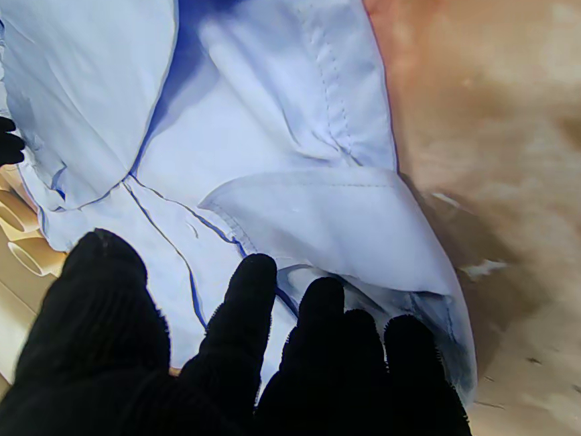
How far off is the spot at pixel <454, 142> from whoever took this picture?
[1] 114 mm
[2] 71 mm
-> [1] 114 mm
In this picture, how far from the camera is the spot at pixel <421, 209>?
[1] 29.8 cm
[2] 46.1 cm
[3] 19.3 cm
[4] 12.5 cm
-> [4] 12.5 cm
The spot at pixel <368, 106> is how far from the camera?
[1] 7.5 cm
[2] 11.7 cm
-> [2] 11.7 cm
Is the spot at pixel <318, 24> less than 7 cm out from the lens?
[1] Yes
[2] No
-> [2] No
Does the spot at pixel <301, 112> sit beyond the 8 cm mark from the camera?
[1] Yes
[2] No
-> [1] Yes
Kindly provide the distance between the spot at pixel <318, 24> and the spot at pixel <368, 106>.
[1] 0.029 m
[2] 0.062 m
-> [1] 0.029 m
